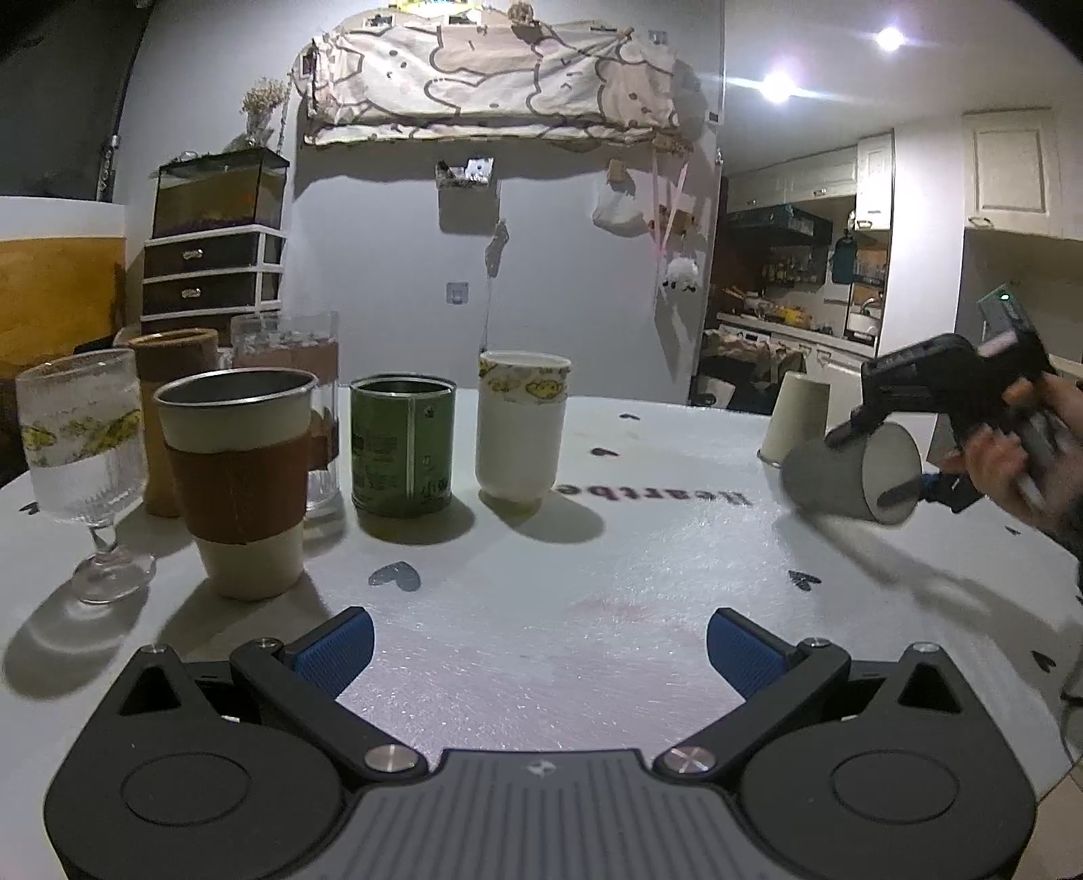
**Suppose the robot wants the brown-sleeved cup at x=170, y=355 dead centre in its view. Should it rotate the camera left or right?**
left

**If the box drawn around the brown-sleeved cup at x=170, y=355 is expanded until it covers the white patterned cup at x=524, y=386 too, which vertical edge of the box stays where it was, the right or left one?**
left

